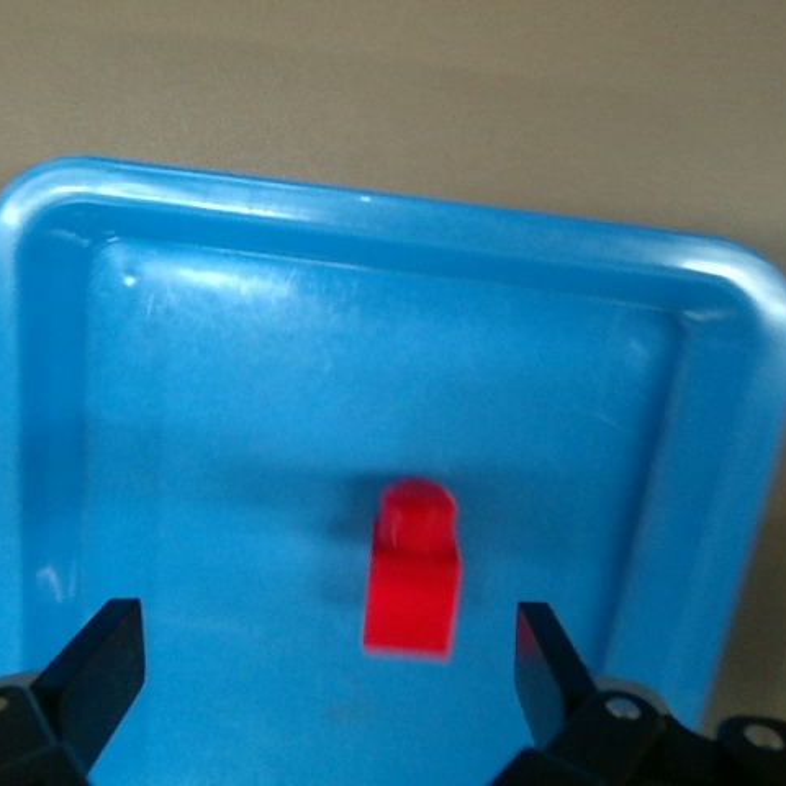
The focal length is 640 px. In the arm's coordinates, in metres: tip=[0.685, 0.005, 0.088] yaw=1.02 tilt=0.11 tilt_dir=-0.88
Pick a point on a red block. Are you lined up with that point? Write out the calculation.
Red block: at (416, 569)
Spot straight below the gripper: (349, 520)
Offset right in the picture ≈ 0.025 m
Offset up in the picture ≈ -0.002 m
Picture right, in the arm's axes = (cos(yaw), sin(yaw)) = (cos(1.02), sin(1.02)) = (0.523, 0.852)
Picture up, in the arm's axes = (-sin(yaw), cos(yaw)) = (-0.852, 0.523)
Move = offset right × picture right + offset up × picture up = 0.025 × (0.523, 0.852) + (-0.002) × (-0.852, 0.523) = (0.015, 0.020) m
Target = tip + move = (0.685, 0.005) + (0.015, 0.020) = (0.700, 0.025) m
Length of the move = √(0.015² + 0.020²) = 0.025 m
Lined up (within 0.02 m)? 0.025 ≥ 0.02, so no
